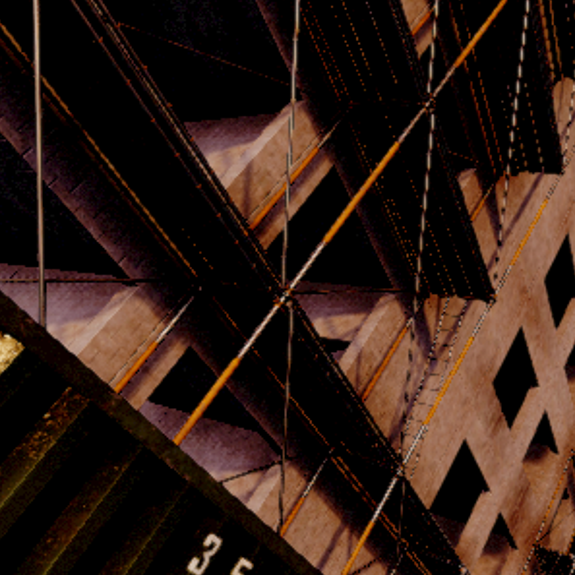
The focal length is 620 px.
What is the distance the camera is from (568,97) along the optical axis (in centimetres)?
1779

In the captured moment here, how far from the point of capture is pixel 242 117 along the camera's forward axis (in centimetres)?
1208

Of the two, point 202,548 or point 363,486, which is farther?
point 363,486

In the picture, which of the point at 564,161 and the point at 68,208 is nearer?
the point at 68,208

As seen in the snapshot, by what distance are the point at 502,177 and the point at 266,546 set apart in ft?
46.8

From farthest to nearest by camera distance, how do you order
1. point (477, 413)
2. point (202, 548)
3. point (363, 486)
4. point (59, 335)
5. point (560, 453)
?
1. point (560, 453)
2. point (477, 413)
3. point (363, 486)
4. point (59, 335)
5. point (202, 548)

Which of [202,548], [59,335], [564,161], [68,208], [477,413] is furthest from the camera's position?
[477,413]

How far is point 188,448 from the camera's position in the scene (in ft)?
40.9

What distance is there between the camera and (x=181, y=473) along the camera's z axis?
2.29 m

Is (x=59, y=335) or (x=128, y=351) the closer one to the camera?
(x=128, y=351)

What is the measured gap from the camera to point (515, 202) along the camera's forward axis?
15937mm

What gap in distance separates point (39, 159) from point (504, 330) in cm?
1324

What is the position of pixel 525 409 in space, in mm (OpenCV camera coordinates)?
(7442, 3762, 18095)

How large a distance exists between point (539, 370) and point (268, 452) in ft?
35.3

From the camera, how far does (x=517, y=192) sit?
16.0 metres

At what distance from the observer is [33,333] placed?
77.1 inches

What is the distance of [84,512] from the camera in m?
2.06

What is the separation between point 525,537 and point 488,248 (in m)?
10.6

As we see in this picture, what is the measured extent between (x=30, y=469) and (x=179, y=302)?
6.83 meters

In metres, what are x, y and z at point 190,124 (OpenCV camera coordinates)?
(-1.65, -2.87, 12.99)

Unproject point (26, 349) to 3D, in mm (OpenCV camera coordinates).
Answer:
(-731, 201, 1950)

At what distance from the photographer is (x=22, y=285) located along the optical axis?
1106 cm

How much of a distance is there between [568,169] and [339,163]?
34.9 feet
